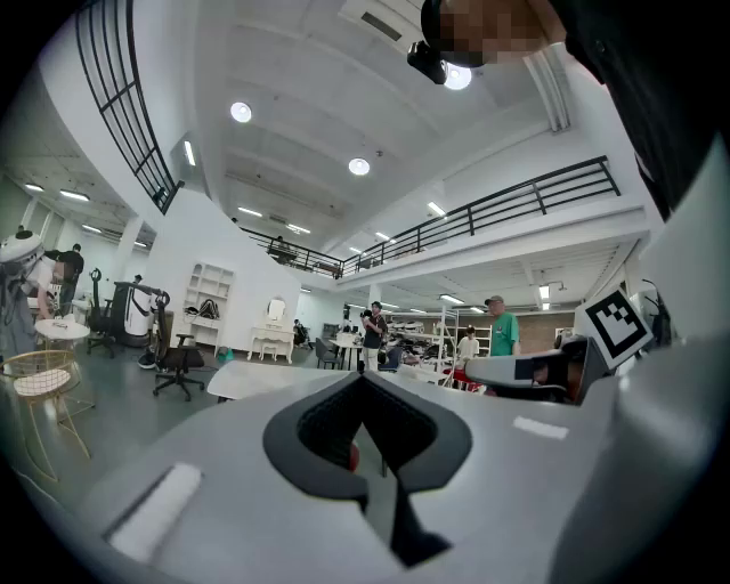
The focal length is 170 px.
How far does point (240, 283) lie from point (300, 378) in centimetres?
331.9

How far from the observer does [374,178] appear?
4.72 metres

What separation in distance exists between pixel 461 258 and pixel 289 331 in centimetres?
408.9

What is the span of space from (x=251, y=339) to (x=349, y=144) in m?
5.43

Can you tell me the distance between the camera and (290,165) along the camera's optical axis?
4352 millimetres

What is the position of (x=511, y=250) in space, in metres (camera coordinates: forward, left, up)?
(2.025, -2.254, 0.577)

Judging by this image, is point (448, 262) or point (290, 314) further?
point (290, 314)

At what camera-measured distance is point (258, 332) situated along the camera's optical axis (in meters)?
3.49

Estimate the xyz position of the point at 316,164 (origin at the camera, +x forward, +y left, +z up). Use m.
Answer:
(4.329, 1.264, 3.668)

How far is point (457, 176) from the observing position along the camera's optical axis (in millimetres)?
3665

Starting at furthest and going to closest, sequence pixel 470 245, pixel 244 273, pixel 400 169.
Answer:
1. pixel 400 169
2. pixel 244 273
3. pixel 470 245

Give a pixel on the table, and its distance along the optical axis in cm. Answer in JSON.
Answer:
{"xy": [257, 380], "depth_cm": 93.2}

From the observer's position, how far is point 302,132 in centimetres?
335.9

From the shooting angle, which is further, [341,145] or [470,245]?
[341,145]

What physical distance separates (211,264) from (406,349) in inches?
183.04

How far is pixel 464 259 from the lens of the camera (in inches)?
106.34

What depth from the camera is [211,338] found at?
9.750ft

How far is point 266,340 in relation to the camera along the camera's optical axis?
3628 mm
